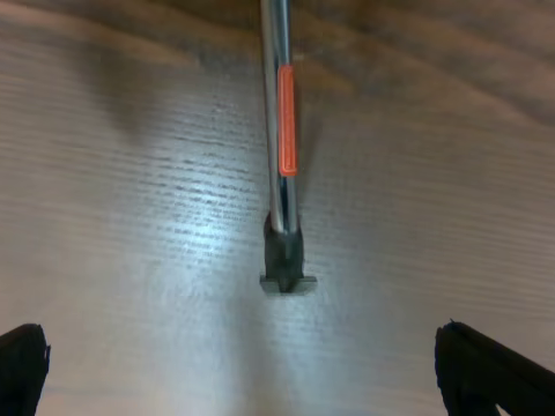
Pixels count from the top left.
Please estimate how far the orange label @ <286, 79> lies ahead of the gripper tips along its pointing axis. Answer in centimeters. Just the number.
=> 6.6
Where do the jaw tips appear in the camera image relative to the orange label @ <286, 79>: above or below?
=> below
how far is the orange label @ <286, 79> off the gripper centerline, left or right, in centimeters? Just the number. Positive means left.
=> -1.3
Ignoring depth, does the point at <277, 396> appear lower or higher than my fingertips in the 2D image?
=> lower
